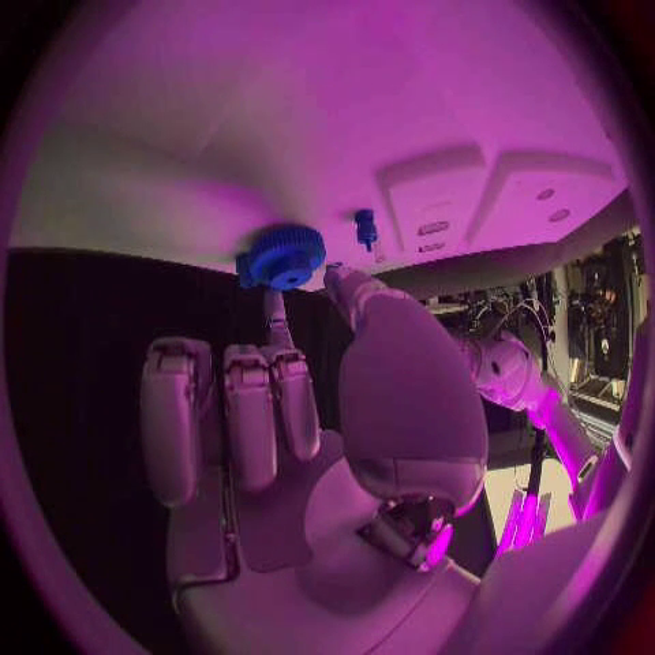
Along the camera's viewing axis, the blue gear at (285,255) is 119mm out.
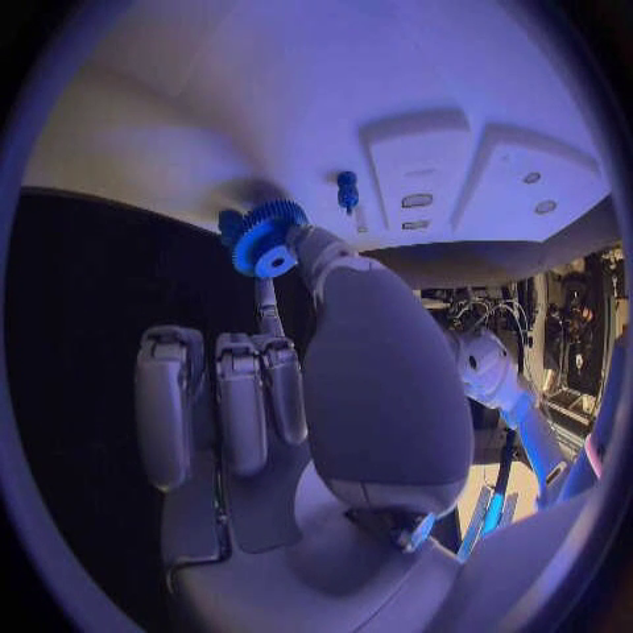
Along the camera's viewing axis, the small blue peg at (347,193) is 98mm out.
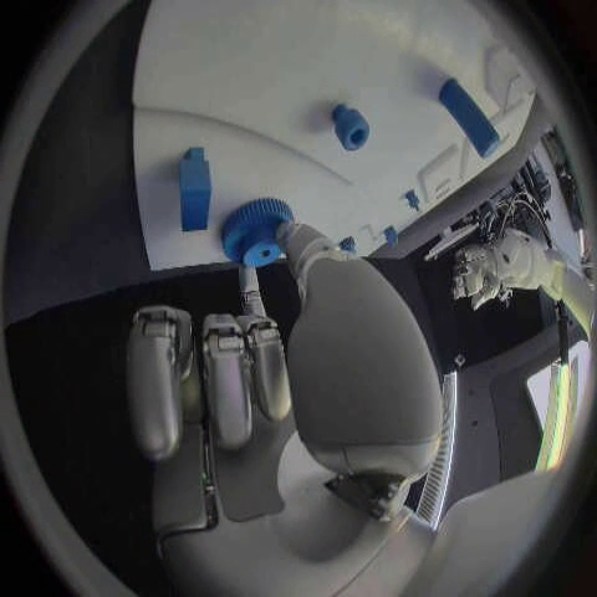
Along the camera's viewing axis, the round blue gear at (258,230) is 108mm out.
